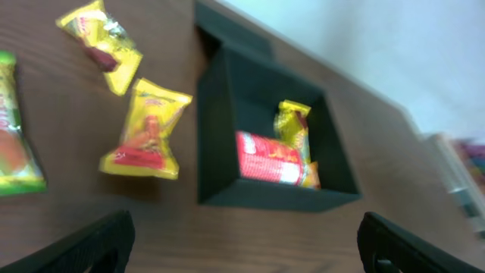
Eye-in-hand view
Operator: How far are you from the container located at (x=212, y=130)? Measure from the fingertips. Measure in m. A rough figure will do.
Robot: 0.19 meters
